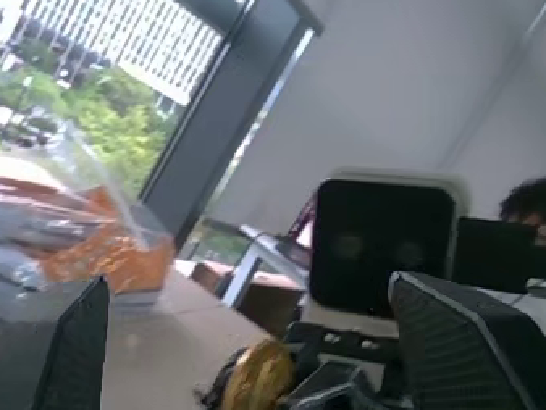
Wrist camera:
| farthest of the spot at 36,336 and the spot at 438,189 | the spot at 438,189 |
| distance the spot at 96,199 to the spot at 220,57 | 88 cm |
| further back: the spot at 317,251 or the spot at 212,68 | the spot at 212,68 |
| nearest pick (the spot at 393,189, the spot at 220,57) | the spot at 393,189 |
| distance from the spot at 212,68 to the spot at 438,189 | 130 cm |
